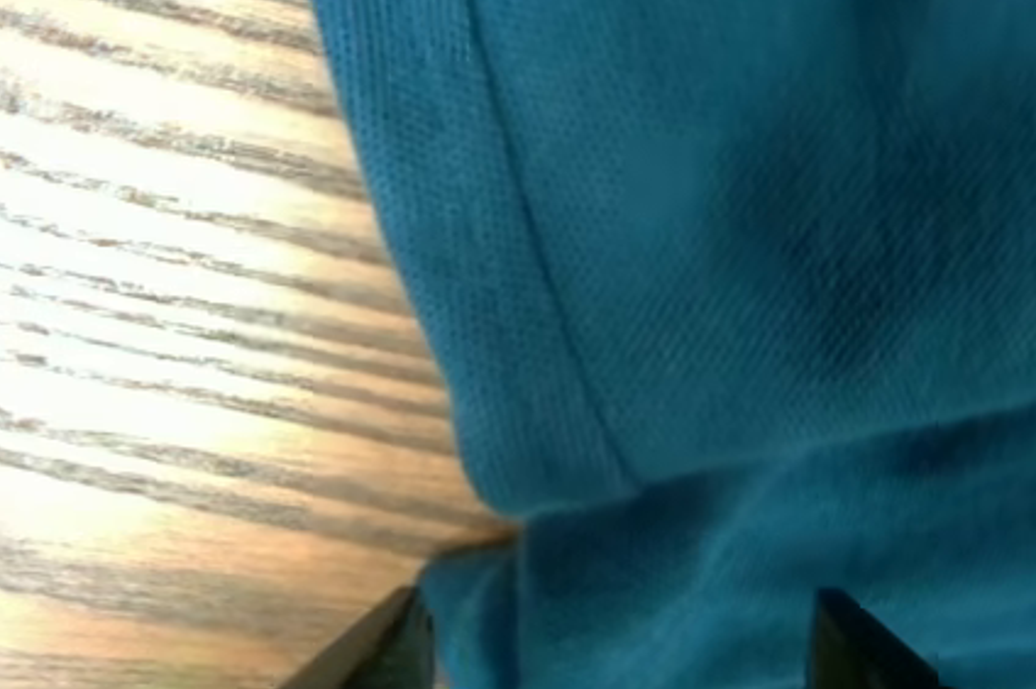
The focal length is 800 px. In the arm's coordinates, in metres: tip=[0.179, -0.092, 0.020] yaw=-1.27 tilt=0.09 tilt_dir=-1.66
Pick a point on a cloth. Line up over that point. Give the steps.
Cloth: pixel (888, 196)
Where the gripper would land: (612, 555)
Gap right in the picture ≈ 0.029 m
Gap up in the picture ≈ 0.050 m
Picture right, in the arm's axes = (cos(yaw), sin(yaw)) = (cos(-1.27), sin(-1.27)) = (0.296, -0.955)
Picture up, in the arm's axes = (-sin(yaw), cos(yaw)) = (0.955, 0.296)
Move = gap right × picture right + gap up × picture up = 0.029 × (0.296, -0.955) + 0.050 × (0.955, 0.296) = (0.056, -0.013) m
Goal = tip + move = (0.179, -0.092) + (0.056, -0.013) = (0.235, -0.105) m
Distance to move = √(0.056² + (-0.013)²) = 0.057 m
Lined up before the move (within 0.02 m)? 0.057 ≥ 0.02, so no
